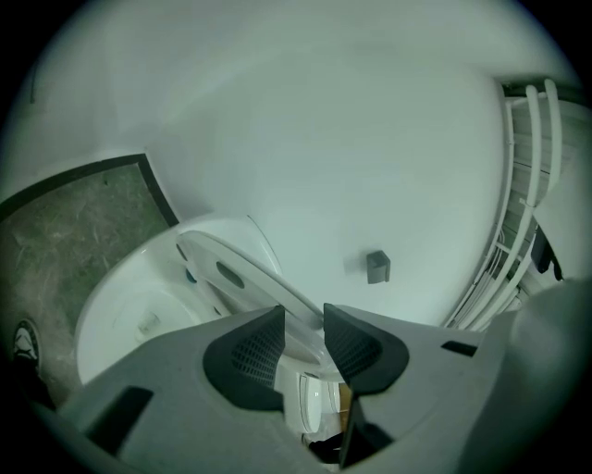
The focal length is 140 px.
The point at (238,243) has a depth from the camera of 38.3 centimeters.
From where the picture was taken, the point at (302,255) is about 75.1 centimeters away.
A straight line from the point at (238,243) to the point at (385,295) would be 111.6 centimeters long.
Of the two, the point at (385,295) and the point at (174,219), the one nearest the camera is the point at (174,219).
